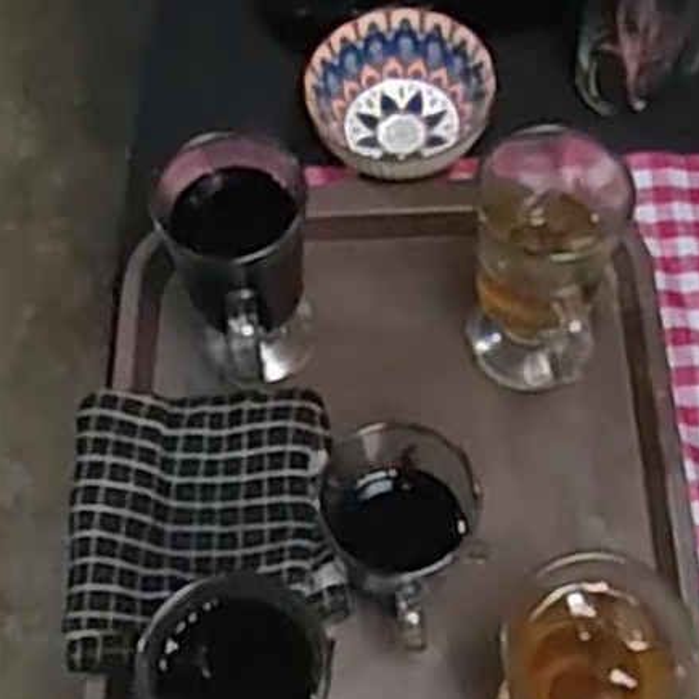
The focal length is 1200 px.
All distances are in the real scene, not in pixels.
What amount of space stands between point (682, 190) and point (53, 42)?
1101 mm

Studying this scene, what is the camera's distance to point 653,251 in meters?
0.701

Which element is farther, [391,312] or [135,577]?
[391,312]

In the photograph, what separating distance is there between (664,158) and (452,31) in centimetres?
14.9

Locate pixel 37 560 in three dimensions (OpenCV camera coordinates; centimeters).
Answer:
(-34.5, 23.3, 132.9)

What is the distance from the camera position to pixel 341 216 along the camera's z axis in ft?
2.298

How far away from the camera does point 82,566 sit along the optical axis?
1.938 feet

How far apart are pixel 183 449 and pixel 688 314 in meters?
0.291

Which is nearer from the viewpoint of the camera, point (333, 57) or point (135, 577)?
point (135, 577)

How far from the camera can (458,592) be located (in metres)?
0.620

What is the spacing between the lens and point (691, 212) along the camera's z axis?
710 millimetres

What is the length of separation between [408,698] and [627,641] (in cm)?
15.0

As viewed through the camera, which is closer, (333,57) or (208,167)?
(208,167)

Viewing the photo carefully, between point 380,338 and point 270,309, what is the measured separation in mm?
99

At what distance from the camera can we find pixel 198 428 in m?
0.639

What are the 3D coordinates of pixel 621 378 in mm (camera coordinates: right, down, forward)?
(147, 15, 650)

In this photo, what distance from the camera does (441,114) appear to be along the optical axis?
73.4 cm

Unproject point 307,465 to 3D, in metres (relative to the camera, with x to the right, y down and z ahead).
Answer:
(-0.022, 0.060, 0.623)

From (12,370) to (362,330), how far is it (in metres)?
0.858

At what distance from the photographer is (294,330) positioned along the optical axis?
688 millimetres

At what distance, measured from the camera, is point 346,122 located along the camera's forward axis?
739 millimetres
